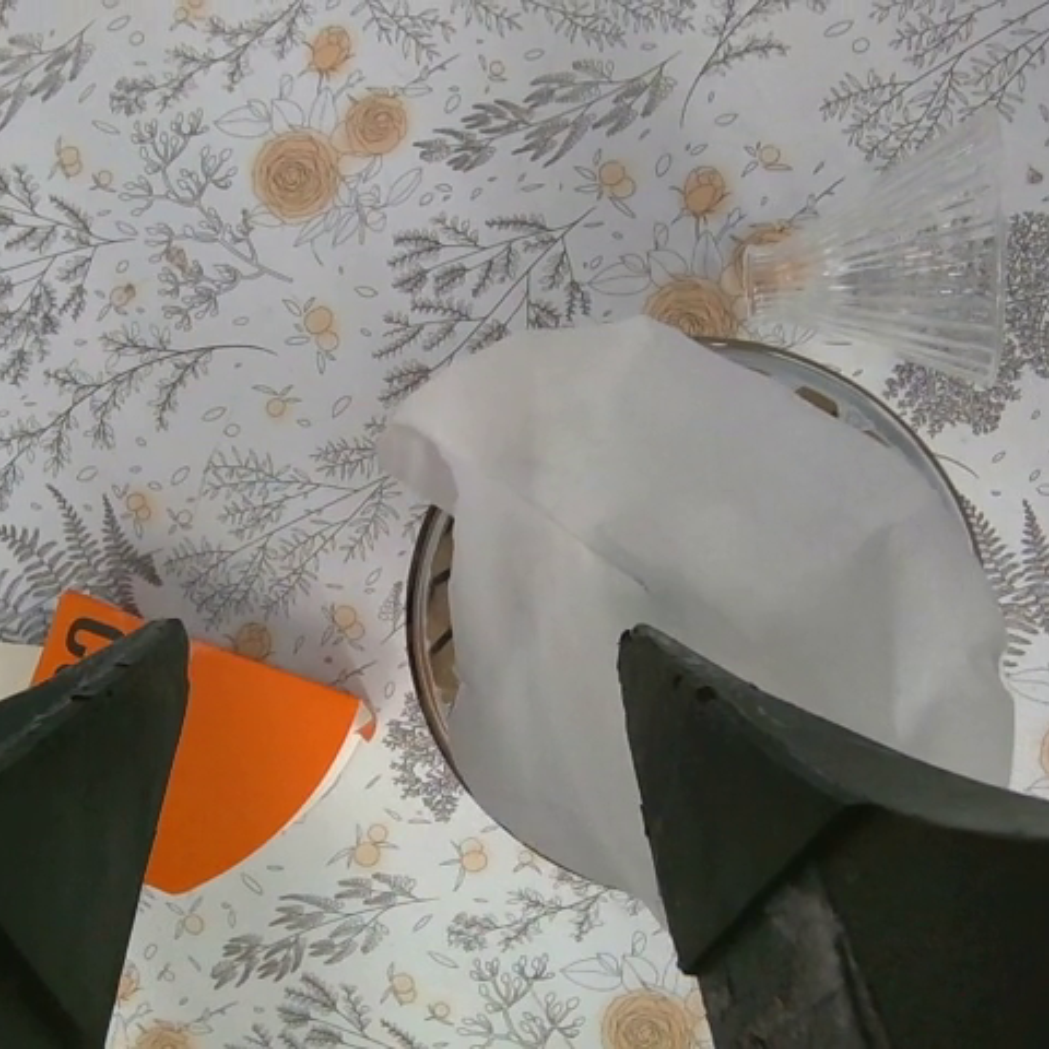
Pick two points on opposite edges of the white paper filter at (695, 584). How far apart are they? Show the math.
Physical size ~ 8.1 cm
Endpoints: (458, 678), (938, 490)
Apparent size = sqrt((938 - 458)**2 + (678 - 490)**2) = 516 px
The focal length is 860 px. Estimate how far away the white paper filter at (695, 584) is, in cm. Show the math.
Distance from the camera = focal length * physical size / apparent size = 860 * 8.1 / 516 = 13.5 cm
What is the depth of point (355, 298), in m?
0.373
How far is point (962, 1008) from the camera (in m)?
0.061
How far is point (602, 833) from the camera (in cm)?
14.0
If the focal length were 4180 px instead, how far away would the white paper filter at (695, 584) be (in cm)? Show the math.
Distance from the camera = focal length * physical size / apparent size = 4180 * 8.1 / 516 = 65.6 cm
